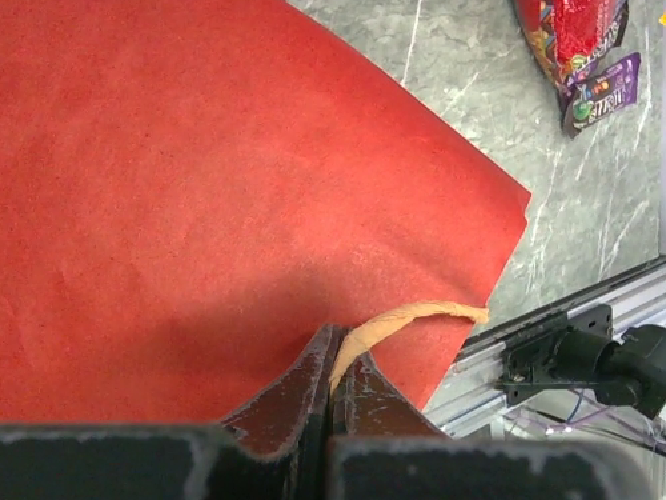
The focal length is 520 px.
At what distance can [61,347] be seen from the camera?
0.153m

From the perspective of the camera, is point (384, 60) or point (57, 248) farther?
point (384, 60)

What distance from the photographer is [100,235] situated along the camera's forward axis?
0.157 meters

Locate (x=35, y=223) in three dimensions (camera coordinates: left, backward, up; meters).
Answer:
(0.086, -0.155, 0.008)

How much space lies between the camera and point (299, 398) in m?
0.093

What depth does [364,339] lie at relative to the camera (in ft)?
0.448

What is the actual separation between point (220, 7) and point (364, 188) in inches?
2.91

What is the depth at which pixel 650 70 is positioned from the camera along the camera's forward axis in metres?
0.657

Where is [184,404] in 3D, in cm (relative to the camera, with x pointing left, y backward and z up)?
(4.4, -15.6, -4.6)

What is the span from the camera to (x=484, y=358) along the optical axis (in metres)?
0.557

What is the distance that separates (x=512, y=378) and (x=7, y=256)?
1.752ft

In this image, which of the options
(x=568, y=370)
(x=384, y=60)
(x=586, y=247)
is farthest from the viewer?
(x=586, y=247)

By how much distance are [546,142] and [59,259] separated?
534mm

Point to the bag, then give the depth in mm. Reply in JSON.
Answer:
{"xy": [179, 179], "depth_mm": 162}

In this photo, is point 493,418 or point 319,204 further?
point 493,418

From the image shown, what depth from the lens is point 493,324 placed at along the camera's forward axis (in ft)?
1.834

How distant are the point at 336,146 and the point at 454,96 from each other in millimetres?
360

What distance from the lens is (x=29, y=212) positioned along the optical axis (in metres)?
0.155
